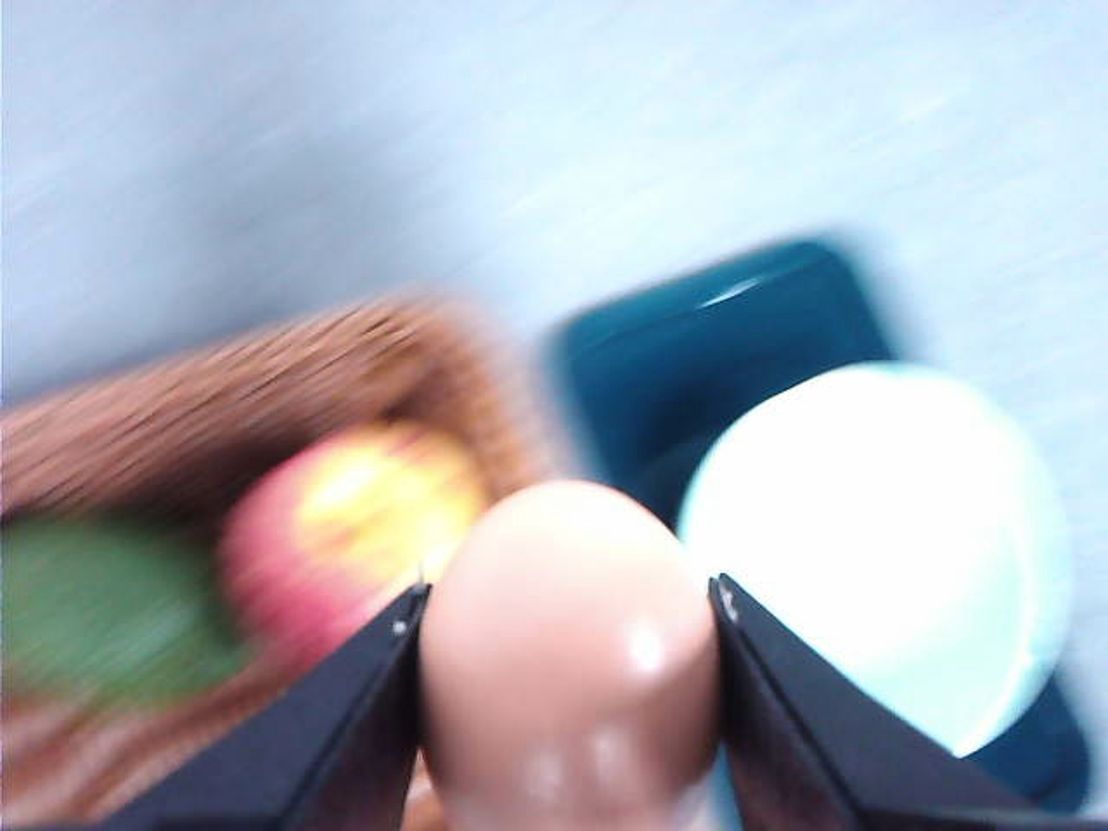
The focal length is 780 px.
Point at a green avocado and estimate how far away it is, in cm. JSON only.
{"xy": [116, 618], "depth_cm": 22.2}
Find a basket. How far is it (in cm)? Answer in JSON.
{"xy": [167, 440], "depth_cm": 25.3}
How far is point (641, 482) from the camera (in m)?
0.329
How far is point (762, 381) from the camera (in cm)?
35.3
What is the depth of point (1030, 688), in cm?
34.4
